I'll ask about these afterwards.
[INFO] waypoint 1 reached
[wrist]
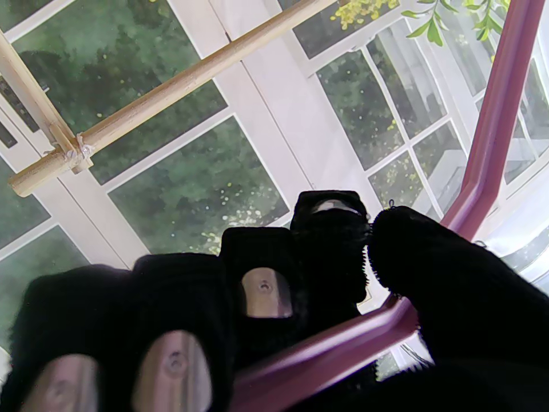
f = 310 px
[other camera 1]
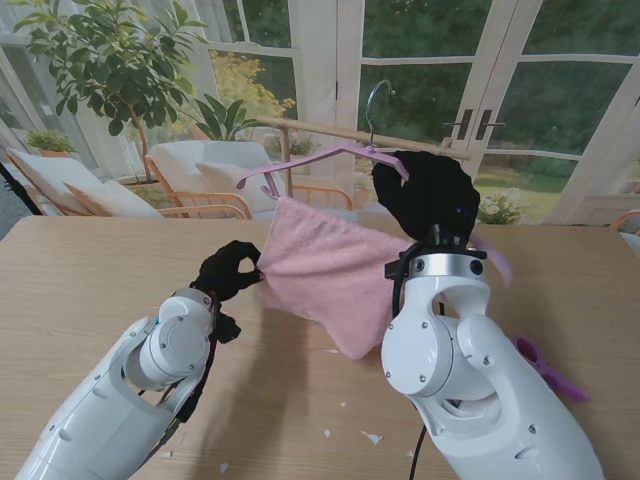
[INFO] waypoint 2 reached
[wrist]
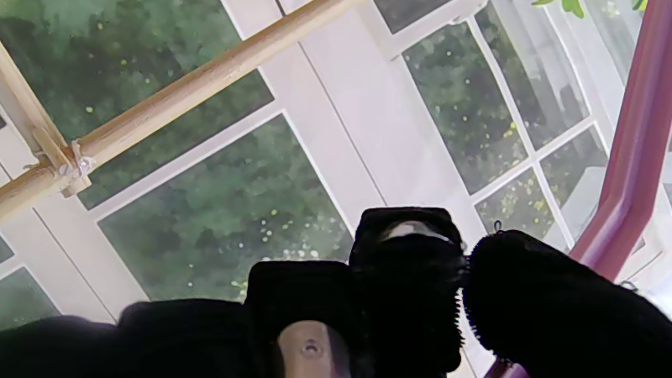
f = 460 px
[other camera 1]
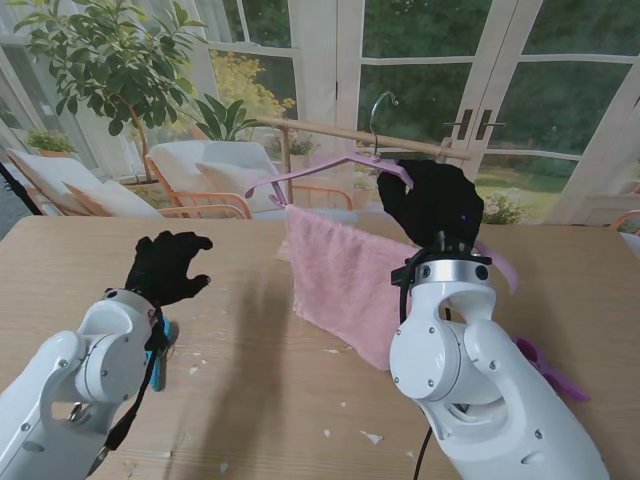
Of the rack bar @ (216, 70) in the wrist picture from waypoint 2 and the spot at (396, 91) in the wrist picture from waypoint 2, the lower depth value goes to the rack bar @ (216, 70) in the wrist picture from waypoint 2.
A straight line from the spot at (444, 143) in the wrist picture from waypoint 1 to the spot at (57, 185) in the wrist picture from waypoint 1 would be 63.4 centimeters long.
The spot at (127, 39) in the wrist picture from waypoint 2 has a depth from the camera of 43.1 centimeters.
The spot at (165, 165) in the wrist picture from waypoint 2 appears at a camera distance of 45.9 centimeters.
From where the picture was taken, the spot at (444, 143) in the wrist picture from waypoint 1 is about 57.3 centimeters away.
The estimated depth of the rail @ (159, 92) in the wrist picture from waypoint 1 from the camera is 23.0 centimeters.
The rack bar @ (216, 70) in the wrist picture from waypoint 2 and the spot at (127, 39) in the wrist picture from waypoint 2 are 24.1 centimeters apart.
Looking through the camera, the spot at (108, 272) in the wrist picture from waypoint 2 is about 45.8 centimeters away.
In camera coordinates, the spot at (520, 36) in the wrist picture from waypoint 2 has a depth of 55.1 centimeters.
